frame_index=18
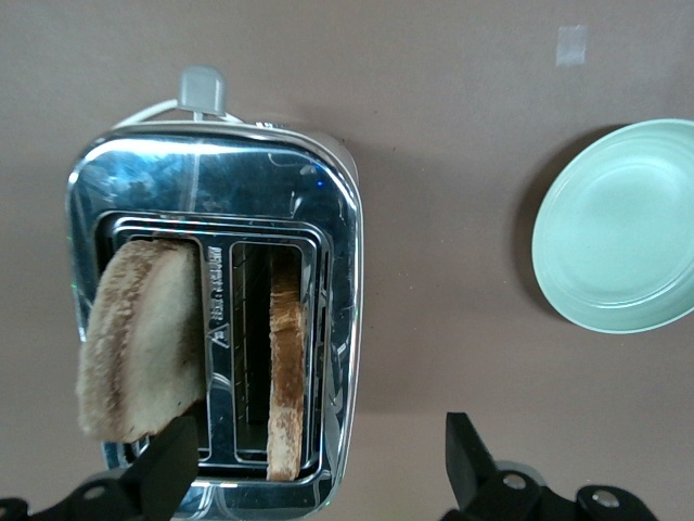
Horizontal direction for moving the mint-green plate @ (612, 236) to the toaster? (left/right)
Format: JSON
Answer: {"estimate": "left"}
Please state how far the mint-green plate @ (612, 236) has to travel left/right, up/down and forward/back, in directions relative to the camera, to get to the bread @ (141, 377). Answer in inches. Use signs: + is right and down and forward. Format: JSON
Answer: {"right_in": -13.6, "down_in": 3.1, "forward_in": -7.9}
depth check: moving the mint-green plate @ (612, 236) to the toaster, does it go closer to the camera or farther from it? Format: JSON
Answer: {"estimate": "closer"}
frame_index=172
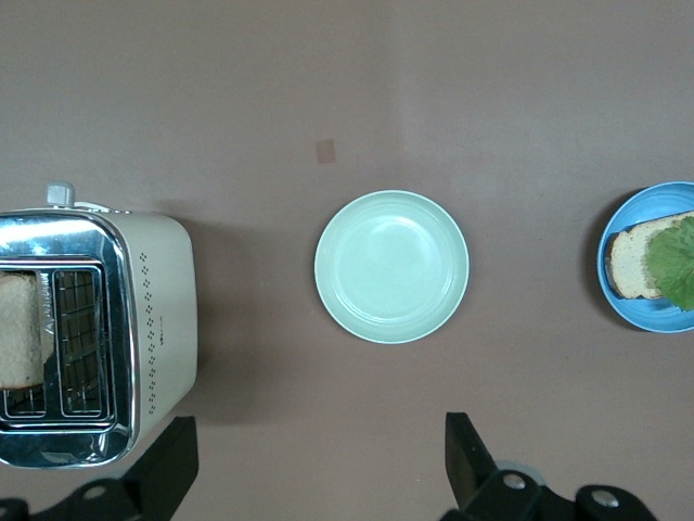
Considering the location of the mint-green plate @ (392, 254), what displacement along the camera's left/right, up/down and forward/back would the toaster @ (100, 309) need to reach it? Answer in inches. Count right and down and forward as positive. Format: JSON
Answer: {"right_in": 11.3, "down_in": -2.2, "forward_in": 6.8}
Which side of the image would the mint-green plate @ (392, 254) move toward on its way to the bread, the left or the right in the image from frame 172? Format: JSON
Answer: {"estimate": "left"}
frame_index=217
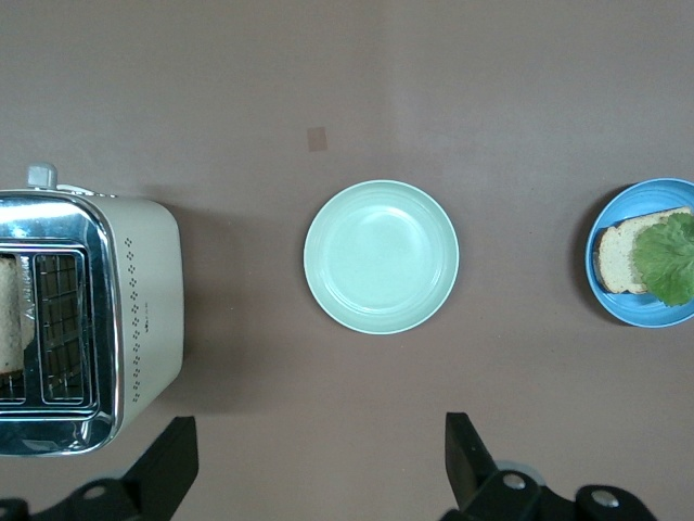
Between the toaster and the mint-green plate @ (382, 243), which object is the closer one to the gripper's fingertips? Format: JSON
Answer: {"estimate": "toaster"}
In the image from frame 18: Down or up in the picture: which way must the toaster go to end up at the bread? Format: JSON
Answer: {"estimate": "down"}
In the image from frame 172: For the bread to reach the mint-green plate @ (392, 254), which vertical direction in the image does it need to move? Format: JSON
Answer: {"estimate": "up"}
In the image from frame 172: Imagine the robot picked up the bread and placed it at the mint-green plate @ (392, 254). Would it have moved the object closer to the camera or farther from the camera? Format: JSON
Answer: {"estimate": "farther"}
